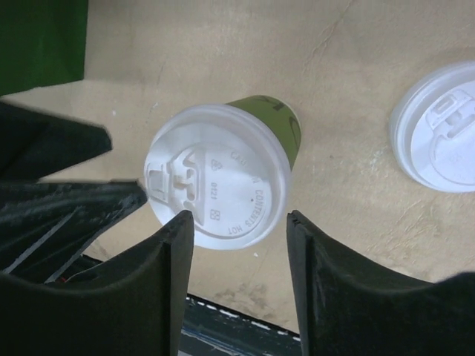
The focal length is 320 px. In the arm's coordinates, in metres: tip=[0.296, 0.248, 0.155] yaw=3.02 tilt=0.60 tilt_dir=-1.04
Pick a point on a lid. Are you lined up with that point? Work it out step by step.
Lid: at (470, 118)
Where the gripper would land, going straight down: (259, 193)
Gap right in the image ≈ 0.107 m
Gap up in the image ≈ 0.029 m
Image right, in the arm's axes = (cos(yaw), sin(yaw)) = (cos(3.02), sin(3.02)) = (-0.993, 0.121)
Image up, in the arm's axes = (-sin(yaw), cos(yaw)) = (-0.121, -0.993)
Move = gap right × image right + gap up × image up = 0.107 × (-0.993, 0.121) + 0.029 × (-0.121, -0.993) = (-0.110, -0.016) m
Target = tip + move = (0.296, 0.248) + (-0.110, -0.016) = (0.186, 0.232) m
Length of the move = √((-0.110)² + (-0.016)²) = 0.111 m
Lined up (within 0.02 m)? 0.111 ≥ 0.02, so no
